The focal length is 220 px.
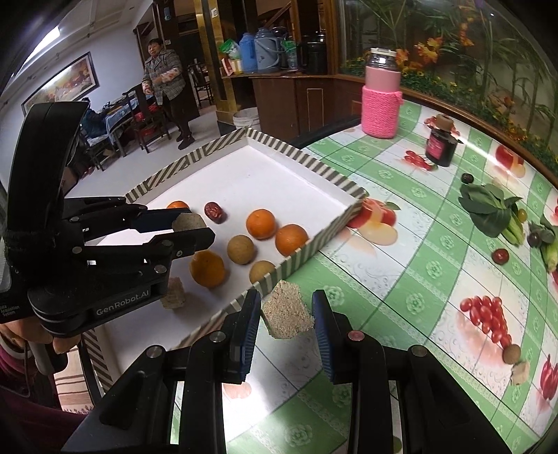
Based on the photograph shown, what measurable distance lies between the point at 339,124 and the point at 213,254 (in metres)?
0.382

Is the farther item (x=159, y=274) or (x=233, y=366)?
(x=159, y=274)

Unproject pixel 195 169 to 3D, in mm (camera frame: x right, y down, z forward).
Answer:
(-136, -107, 294)

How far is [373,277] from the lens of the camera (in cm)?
19.1

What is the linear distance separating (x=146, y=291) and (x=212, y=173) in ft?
0.787

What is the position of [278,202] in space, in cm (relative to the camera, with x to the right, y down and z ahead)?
(-0.7, -4.5, 25.4)

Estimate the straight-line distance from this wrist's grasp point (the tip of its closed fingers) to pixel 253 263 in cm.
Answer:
8.4

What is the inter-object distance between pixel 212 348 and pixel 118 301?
0.055 metres

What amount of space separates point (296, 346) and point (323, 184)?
0.604 ft

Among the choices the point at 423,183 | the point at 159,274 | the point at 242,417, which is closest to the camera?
the point at 159,274

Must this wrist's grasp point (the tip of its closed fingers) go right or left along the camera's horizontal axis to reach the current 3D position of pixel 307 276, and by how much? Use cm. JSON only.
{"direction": "right", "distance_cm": 2.1}

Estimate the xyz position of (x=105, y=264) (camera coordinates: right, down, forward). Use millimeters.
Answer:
(-100, 13, 88)

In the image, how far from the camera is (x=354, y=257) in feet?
0.681

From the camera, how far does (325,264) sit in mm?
205

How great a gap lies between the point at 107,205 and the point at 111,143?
3733 millimetres

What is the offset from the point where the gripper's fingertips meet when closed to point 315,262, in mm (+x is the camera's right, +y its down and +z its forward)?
(29, -15, 78)

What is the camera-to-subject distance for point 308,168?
0.856 ft

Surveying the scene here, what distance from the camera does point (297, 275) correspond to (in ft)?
0.658

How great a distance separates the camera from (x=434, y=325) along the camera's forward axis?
0.151 meters

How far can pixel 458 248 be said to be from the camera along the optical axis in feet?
0.642

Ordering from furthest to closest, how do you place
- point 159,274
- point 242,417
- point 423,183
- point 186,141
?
point 186,141
point 423,183
point 242,417
point 159,274

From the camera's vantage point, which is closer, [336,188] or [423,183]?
[336,188]

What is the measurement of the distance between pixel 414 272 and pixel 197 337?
0.680 ft

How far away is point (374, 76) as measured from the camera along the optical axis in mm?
278

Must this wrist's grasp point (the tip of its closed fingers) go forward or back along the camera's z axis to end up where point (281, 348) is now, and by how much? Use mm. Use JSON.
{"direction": "forward", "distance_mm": 29}

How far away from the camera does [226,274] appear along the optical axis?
200 mm

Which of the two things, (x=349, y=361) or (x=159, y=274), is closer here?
(x=349, y=361)
